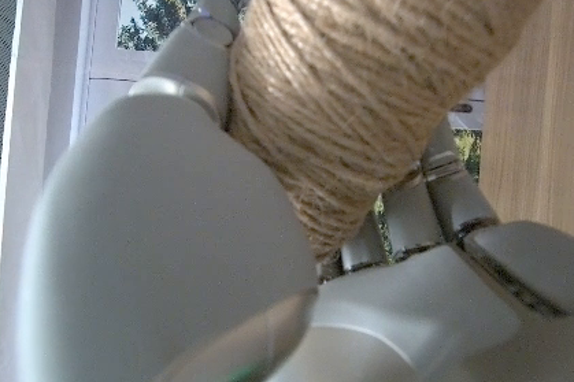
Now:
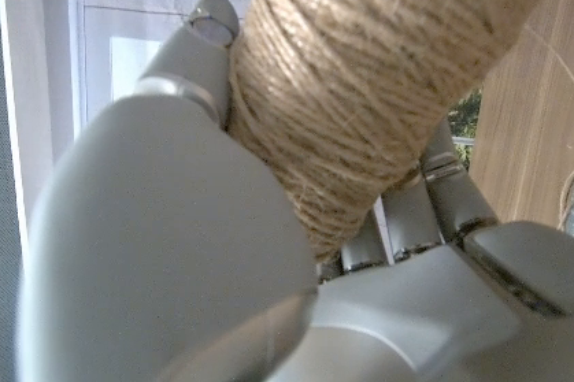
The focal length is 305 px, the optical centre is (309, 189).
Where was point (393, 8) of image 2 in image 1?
moved
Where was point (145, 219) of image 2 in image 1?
moved
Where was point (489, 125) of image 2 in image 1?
[492, 184]
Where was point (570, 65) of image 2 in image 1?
[571, 118]
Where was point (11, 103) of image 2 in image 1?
[4, 169]
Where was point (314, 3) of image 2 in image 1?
moved
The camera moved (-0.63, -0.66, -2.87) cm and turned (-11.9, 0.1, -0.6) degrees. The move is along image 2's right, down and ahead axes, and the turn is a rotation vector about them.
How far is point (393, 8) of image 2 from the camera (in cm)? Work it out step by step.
Match in image 1: it moved, so can't triangulate
Depth ≈ 6.1 cm
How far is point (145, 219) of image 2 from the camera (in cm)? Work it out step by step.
Match in image 1: it moved, so can't triangulate
Depth ≈ 4.9 cm
